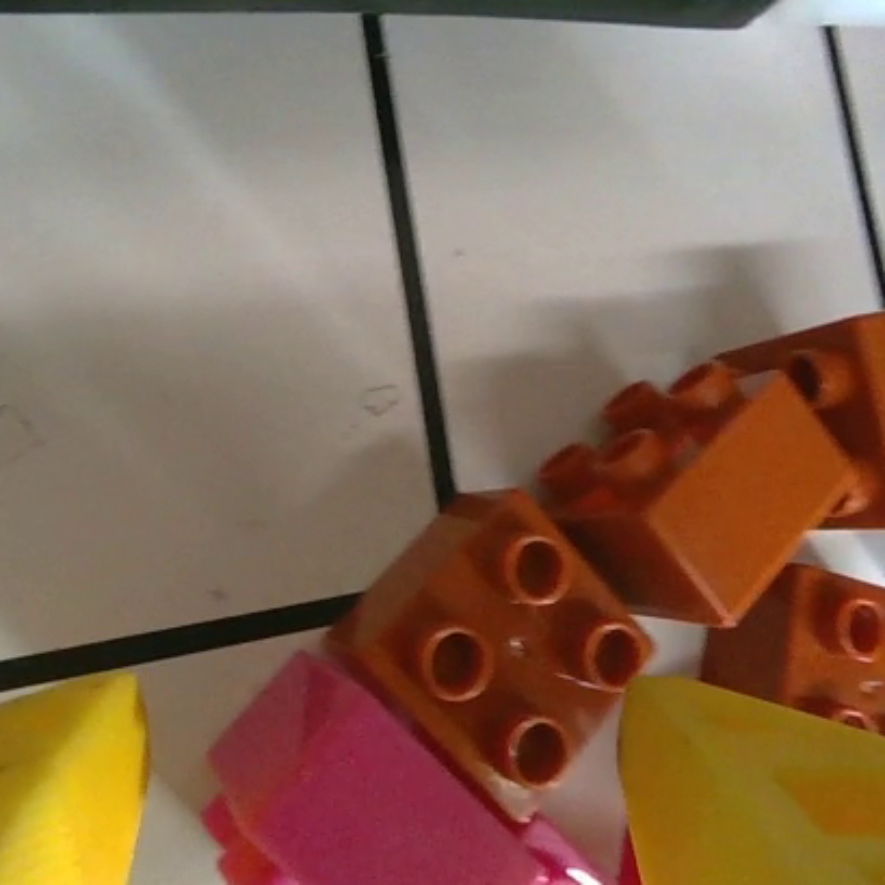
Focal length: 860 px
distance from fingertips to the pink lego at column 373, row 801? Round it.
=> 0.01 m
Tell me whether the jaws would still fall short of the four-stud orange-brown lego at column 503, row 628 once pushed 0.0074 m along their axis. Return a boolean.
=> True
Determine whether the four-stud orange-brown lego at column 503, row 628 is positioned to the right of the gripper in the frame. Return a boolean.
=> True
